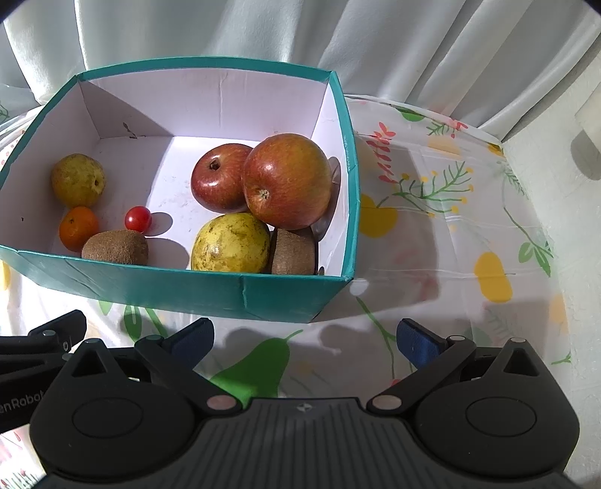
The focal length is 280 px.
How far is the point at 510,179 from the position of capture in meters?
0.394

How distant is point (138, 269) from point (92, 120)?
10.87 inches

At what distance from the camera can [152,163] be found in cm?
27.0

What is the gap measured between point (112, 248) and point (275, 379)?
16.8cm

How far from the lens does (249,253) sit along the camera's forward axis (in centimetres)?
19.3

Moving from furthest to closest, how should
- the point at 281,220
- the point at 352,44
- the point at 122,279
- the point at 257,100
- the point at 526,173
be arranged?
the point at 526,173, the point at 352,44, the point at 257,100, the point at 281,220, the point at 122,279

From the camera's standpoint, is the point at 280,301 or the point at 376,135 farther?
the point at 376,135

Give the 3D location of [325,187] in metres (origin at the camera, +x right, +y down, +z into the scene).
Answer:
(0.015, -0.044, 0.184)

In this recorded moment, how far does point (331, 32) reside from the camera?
0.918 ft

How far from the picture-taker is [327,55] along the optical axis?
0.314 m

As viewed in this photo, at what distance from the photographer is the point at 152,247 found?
23.2 centimetres

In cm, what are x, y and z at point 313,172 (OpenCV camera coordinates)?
(0.6, -5.2, 17.5)

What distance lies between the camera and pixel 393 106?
382mm

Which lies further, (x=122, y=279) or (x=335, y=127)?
(x=335, y=127)

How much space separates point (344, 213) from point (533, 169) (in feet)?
1.493

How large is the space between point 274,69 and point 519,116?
44.8 centimetres

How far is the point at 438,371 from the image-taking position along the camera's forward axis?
2.57 inches

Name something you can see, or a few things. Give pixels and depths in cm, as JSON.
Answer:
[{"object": "yellow pear", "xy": [230, 243], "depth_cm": 18.8}]
